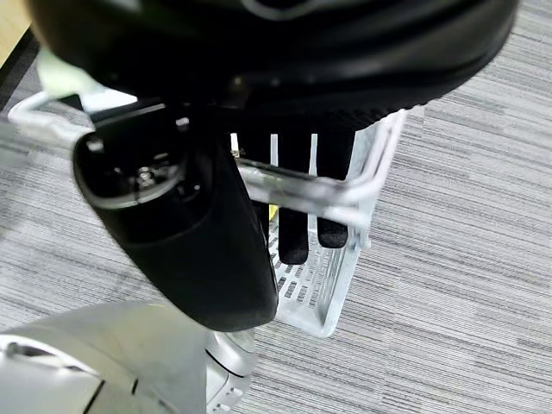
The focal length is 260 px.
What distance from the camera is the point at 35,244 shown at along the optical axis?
2.034ft

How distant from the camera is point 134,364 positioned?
0.396 ft

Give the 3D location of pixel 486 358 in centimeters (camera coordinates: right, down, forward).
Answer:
(47.7, 32.6, 58.9)

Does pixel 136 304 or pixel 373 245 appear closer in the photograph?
pixel 136 304

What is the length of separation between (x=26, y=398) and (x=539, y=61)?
1317 millimetres

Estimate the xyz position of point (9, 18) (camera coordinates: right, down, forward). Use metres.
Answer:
(-0.663, -0.487, 0.626)

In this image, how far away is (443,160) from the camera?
2.360ft

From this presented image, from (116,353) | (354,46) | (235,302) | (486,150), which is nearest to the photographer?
(354,46)

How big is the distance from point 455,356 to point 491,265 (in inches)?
9.43

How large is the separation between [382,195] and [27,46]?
106.5cm

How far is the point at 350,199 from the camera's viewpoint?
9.8 centimetres

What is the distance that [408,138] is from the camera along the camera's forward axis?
73.4cm

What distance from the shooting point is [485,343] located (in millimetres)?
597

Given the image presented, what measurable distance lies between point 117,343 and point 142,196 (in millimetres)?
113

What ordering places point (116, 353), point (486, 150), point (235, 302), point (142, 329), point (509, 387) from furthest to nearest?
point (486, 150), point (509, 387), point (142, 329), point (116, 353), point (235, 302)

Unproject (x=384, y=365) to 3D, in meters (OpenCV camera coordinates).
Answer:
(0.239, 0.332, 0.577)

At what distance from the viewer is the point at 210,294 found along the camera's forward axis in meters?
0.069

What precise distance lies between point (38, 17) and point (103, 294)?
70.2cm

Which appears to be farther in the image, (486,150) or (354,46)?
(486,150)

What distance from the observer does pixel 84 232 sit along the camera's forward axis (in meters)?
0.634

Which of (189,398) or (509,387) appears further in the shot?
(509,387)

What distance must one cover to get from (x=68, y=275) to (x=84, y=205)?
17.0 centimetres

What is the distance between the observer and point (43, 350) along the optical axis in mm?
105
